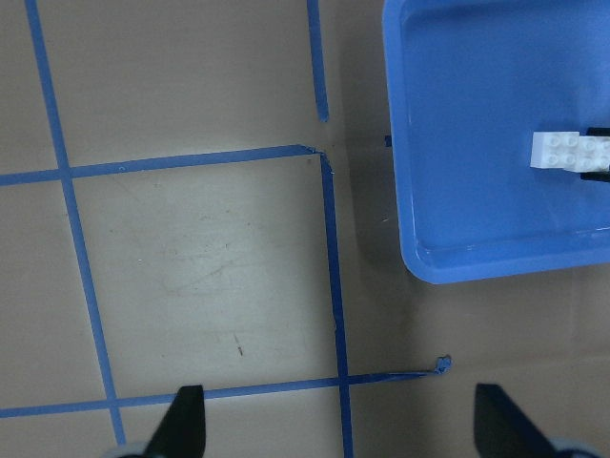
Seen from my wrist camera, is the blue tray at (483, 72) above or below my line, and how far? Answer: Up: 17.2 cm
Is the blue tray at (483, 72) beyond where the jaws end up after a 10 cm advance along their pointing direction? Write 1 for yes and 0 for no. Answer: 1
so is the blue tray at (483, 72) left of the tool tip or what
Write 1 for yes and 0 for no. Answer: 0
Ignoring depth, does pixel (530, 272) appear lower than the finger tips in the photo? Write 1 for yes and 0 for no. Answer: 0
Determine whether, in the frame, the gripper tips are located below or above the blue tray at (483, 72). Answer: Below
